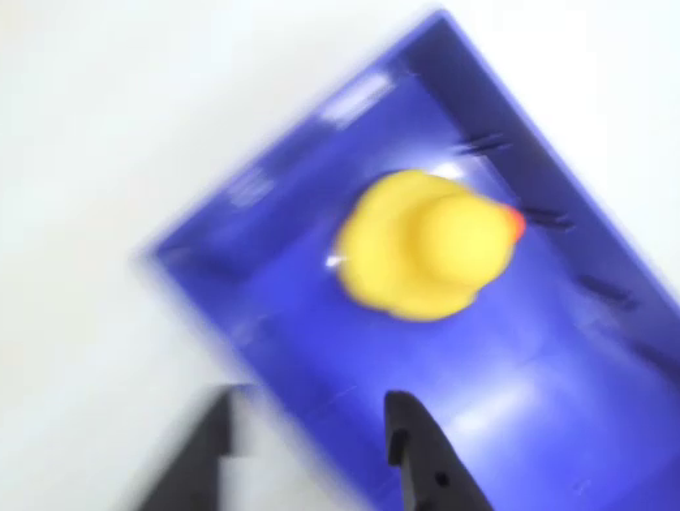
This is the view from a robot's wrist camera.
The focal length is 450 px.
i need the depth for the spot at pixel (168,428)
(Unit: centimeters) Answer in JSON.
Answer:
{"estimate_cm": 19.6}
Guess how far the spot at pixel (280,489) is from the lens. (Unit: centimeters) Answer in JSON.
Answer:
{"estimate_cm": 20.1}
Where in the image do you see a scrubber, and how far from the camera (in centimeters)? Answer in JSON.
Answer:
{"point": null, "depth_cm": null}
If I'm looking through this camera, how far away is the box at (597,357), in centimeters? Answer in JSON.
Answer:
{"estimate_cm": 20.3}
